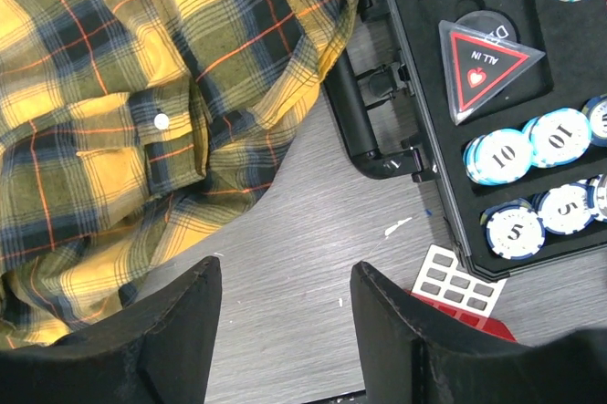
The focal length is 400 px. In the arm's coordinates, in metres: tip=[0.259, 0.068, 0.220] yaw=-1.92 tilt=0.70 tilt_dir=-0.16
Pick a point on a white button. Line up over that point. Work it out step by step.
White button: pixel (162, 119)
Where the gripper would land: (324, 197)
Offset right in the picture ≈ -0.133 m
Offset up in the picture ≈ 0.067 m
Picture right, in the arm's axes = (cos(yaw), sin(yaw)) = (cos(-1.92), sin(-1.92)) = (-0.342, -0.940)
Picture up, in the arm's axes = (-sin(yaw), cos(yaw)) = (0.940, -0.342)
Move = offset right × picture right + offset up × picture up = -0.133 × (-0.342, -0.940) + 0.067 × (0.940, -0.342) = (0.108, 0.102) m
Goal = tip + move = (0.259, 0.068) + (0.108, 0.102) = (0.367, 0.170) m
Length of the move = √(0.108² + 0.102²) = 0.149 m
Lined up already (within 0.02 m)? 0.149 ≥ 0.02, so no
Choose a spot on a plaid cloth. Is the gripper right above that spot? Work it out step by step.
Plaid cloth: pixel (70, 188)
Where the gripper would land: (324, 197)
Offset right in the picture ≈ -0.220 m
Offset up in the picture ≈ 0.009 m
Picture right, in the arm's axes = (cos(yaw), sin(yaw)) = (cos(-1.92), sin(-1.92)) = (-0.342, -0.940)
Picture up, in the arm's axes = (-sin(yaw), cos(yaw)) = (0.940, -0.342)
Move = offset right × picture right + offset up × picture up = -0.220 × (-0.342, -0.940) + 0.009 × (0.940, -0.342) = (0.084, 0.204) m
Goal = tip + move = (0.259, 0.068) + (0.084, 0.204) = (0.343, 0.272) m
Length of the move = √(0.084² + 0.204²) = 0.221 m
Lined up (within 0.02 m)? 0.221 ≥ 0.02, so no
